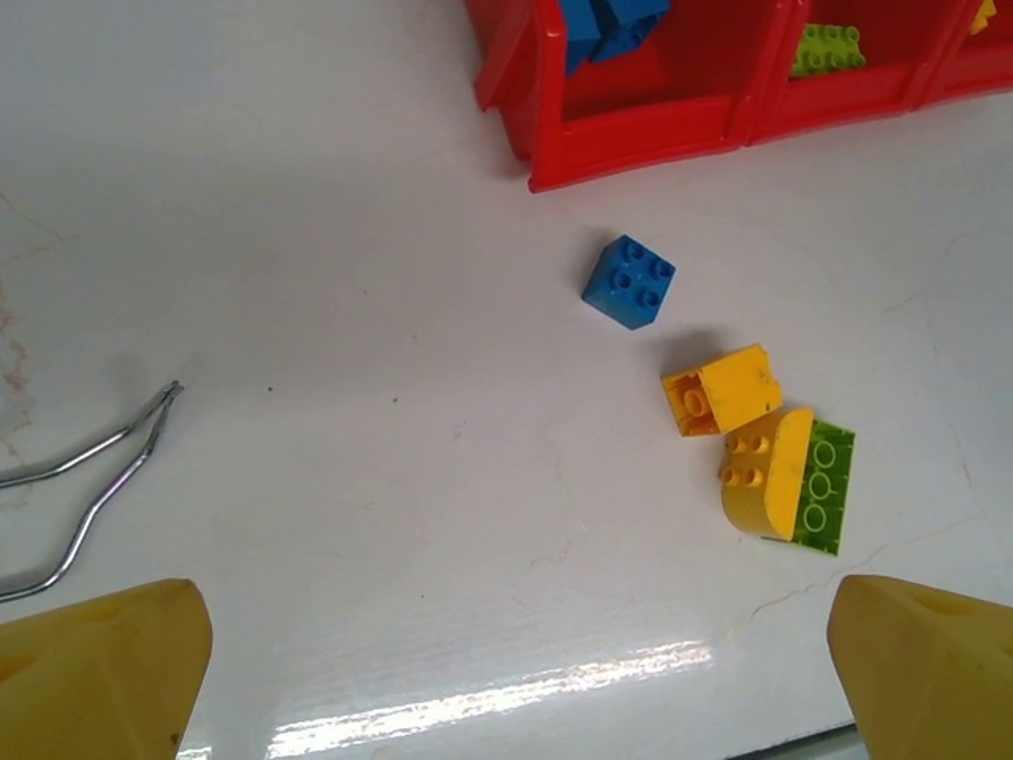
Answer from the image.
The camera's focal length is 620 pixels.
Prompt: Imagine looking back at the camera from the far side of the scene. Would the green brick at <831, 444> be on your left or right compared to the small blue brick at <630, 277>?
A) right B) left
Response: B

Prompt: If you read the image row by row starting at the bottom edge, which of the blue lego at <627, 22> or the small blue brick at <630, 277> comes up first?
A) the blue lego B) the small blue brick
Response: B

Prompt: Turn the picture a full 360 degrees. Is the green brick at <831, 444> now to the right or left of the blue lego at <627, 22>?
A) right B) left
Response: A

